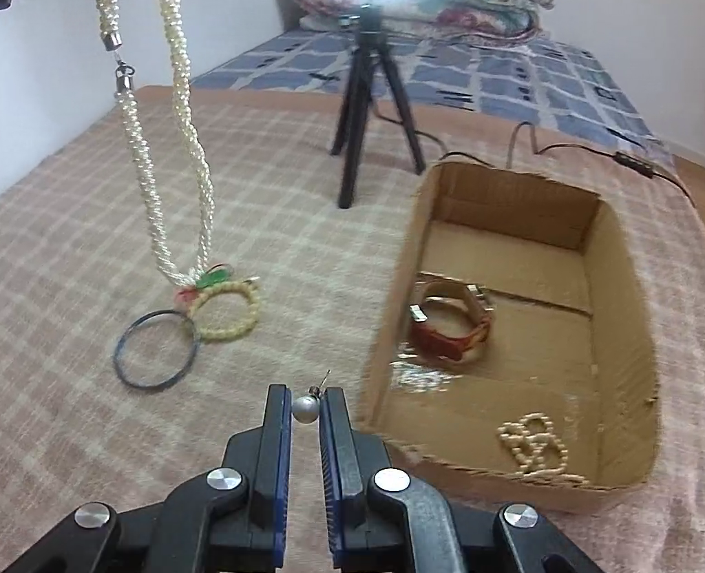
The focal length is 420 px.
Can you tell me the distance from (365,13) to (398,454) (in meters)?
0.371

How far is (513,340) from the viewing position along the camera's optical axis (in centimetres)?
29.7

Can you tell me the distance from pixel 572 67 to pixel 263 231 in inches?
44.18

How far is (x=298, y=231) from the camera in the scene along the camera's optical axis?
1.272ft

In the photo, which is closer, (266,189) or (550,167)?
(266,189)

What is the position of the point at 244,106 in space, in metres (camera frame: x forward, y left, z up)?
(0.614, 0.166, 0.287)

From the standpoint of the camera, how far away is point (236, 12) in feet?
2.934

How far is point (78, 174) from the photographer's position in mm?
481

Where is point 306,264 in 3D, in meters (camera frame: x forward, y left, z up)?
(0.357, 0.039, 0.018)

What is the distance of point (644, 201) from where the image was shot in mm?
454

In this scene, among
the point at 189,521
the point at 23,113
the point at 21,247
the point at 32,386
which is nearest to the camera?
the point at 189,521

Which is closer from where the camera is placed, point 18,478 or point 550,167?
point 18,478

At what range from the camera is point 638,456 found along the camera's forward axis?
18.5 centimetres

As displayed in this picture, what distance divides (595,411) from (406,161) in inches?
13.92

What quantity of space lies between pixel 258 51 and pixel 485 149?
75.1 centimetres

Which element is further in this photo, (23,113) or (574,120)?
(574,120)

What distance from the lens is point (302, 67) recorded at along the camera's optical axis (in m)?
0.817

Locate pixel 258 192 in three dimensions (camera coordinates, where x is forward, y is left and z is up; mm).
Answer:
(439, 99, 101)

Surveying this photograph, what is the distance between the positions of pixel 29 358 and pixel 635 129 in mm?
1033

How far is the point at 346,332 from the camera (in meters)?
0.308

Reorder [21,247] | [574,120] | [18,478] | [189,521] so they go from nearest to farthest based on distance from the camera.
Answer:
[189,521] < [18,478] < [21,247] < [574,120]

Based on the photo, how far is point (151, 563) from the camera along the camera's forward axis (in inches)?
1.88

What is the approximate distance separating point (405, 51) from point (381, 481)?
1066 mm
